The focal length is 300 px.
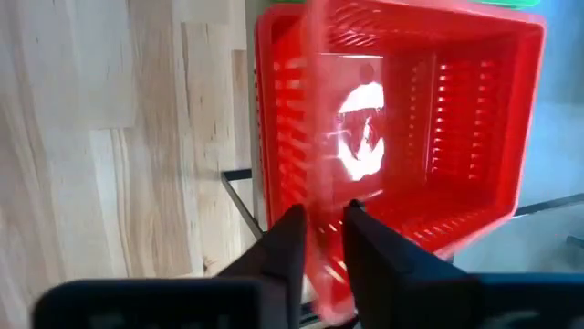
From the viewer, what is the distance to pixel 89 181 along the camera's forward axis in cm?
28.2

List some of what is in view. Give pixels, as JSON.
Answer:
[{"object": "red basket", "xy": [411, 110]}]

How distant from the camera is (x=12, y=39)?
23.7 centimetres

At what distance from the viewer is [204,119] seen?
31.2 cm

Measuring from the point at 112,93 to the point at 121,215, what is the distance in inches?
4.76

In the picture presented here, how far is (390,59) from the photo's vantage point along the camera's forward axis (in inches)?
7.75

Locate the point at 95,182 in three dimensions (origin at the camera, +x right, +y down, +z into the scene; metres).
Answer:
(-0.194, 0.015, 0.284)

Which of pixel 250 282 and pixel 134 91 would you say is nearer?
pixel 250 282

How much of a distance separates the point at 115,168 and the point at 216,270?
165 mm

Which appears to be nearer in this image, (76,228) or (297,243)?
(297,243)

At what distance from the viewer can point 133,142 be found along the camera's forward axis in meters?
0.289

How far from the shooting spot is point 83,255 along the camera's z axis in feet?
0.966

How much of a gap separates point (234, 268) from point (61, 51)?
29.1cm

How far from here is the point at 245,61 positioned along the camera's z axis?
31.5 centimetres

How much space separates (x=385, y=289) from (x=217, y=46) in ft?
0.966

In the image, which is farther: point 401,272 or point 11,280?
point 11,280

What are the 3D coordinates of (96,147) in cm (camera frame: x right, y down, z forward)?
(-18.9, -1.8, 27.7)

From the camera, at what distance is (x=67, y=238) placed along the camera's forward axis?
0.936ft
